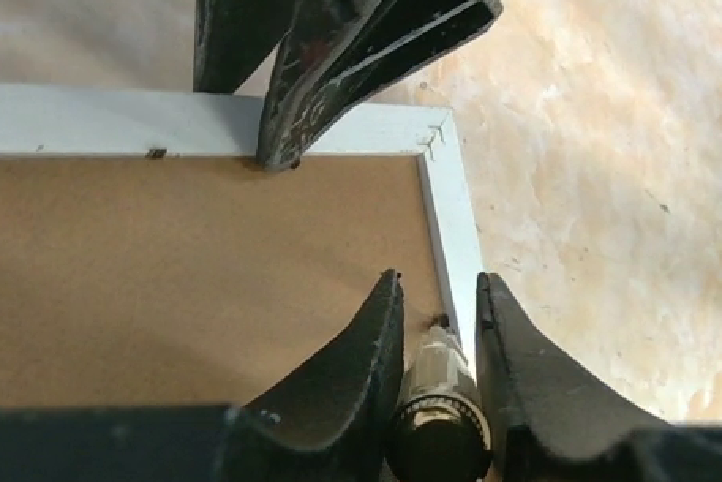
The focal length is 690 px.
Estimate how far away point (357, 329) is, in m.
0.112
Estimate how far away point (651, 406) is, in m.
0.325
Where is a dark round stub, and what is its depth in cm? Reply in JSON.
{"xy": [436, 440], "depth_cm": 9.5}
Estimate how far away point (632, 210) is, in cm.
35.3
